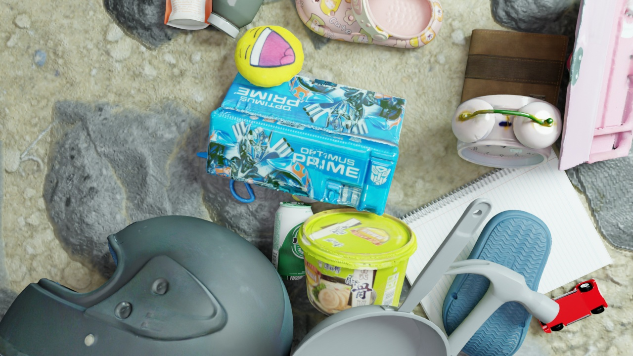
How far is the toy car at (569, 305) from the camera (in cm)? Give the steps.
Edge pixels: (539, 323), (600, 293)
Physical size ≈ 8.9 cm
Apparent size = √((600 − 539)² + (323 − 293)²) = 68 px
Focal length ≈ 450 px
Depth = focal length × physical size / apparent size = 450 × 8.9 / 68 = 58.9 cm
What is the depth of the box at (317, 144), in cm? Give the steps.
Edge pixels: (210, 116), (398, 157)
Physical size ≈ 25.0 cm
Apparent size = √((398 − 210)² + (157 − 116)²) = 192 px
Depth = focal length × physical size / apparent size = 450 × 25.0 / 192 = 58.6 cm
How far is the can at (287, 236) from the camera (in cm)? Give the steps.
Edge pixels: (296, 202), (285, 280)
Physical size ≈ 10.8 cm
Apparent size = √((296 − 285)² + (280 − 202)²) = 79 px
Depth = focal length × physical size / apparent size = 450 × 10.8 / 79 = 61.5 cm
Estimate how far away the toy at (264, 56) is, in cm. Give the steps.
Edge pixels: (234, 56), (303, 56)
Physical size ≈ 9.4 cm
Apparent size = 303 − 234 = 69 px
Depth = focal length × physical size / apparent size = 450 × 9.4 / 69 = 61.3 cm
